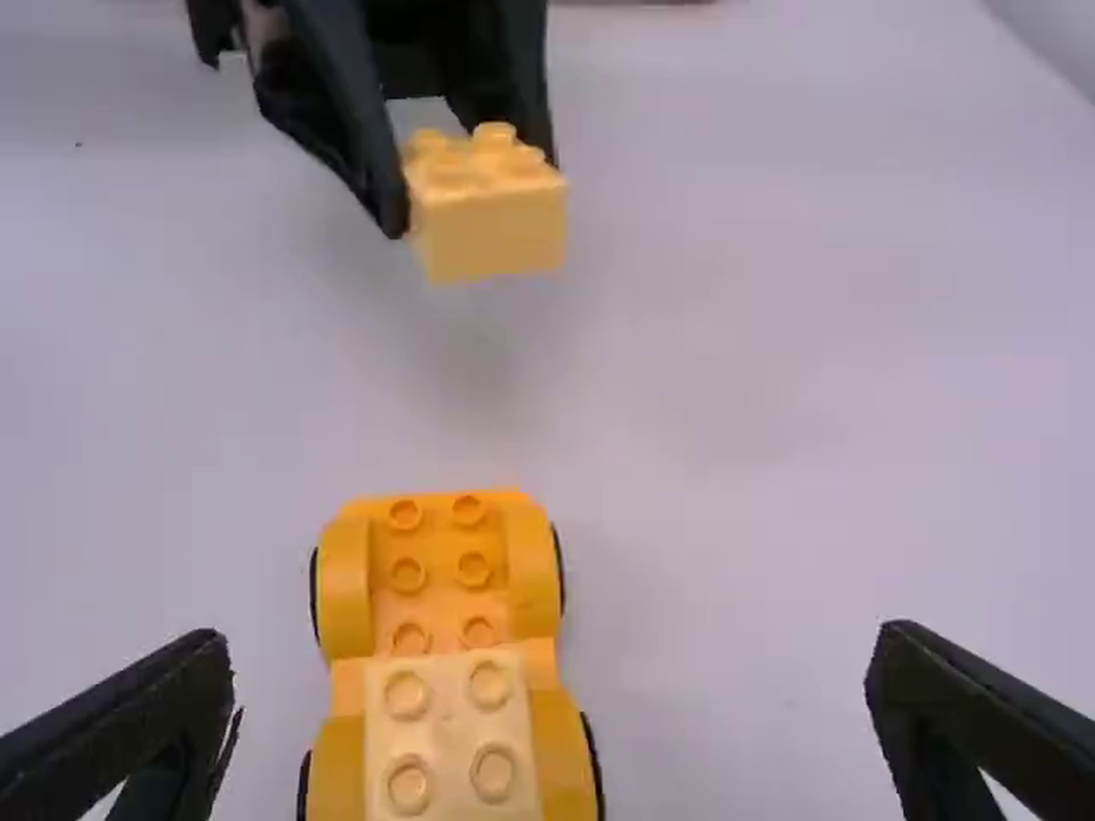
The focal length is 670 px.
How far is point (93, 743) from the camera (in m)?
0.068
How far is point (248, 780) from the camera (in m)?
0.156
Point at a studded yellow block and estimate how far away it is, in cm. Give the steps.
Pixel: (488, 197)
Edges: (411, 209), (565, 193)
Apparent size = √((565 - 411)² + (209 - 193)²) = 155 px
True size ≈ 3.3 cm
Depth = focal length × true size / apparent size = 670 × 3.3 / 155 = 14.3 cm
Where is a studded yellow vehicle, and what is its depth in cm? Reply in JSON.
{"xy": [454, 722], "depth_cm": 13.1}
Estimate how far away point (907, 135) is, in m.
0.354
